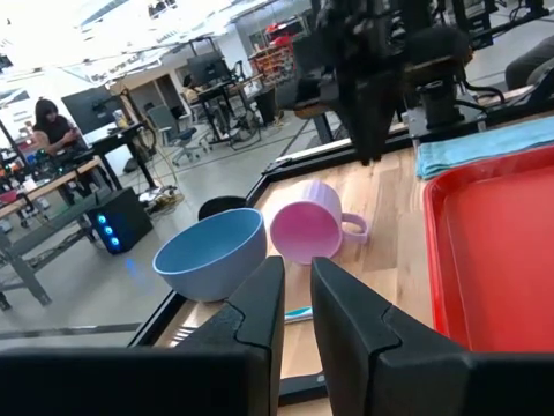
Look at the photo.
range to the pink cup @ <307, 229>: 44.8cm
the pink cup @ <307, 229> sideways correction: 3.6cm right
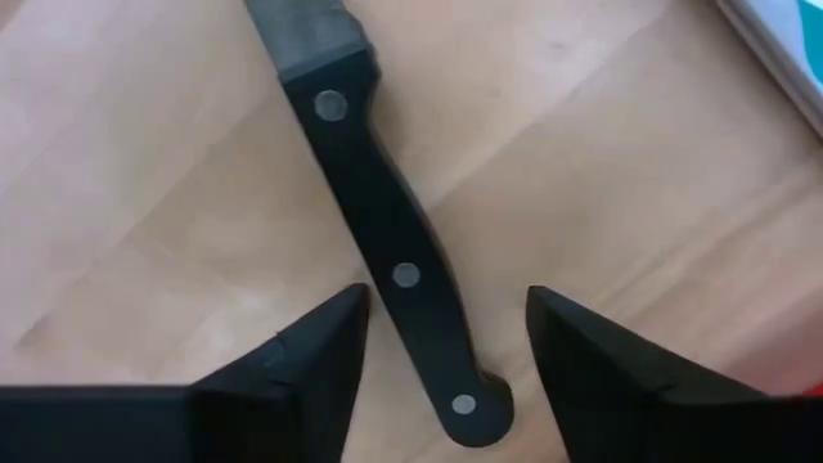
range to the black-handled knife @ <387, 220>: 8.8cm
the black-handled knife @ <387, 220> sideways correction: 1.6cm left
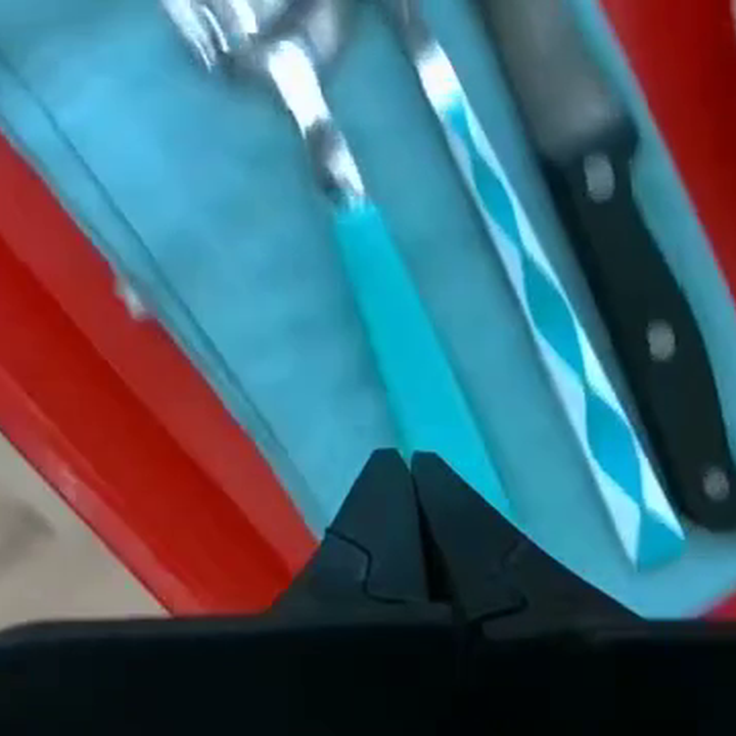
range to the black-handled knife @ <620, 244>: 15.9cm
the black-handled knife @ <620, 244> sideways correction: 5.3cm right
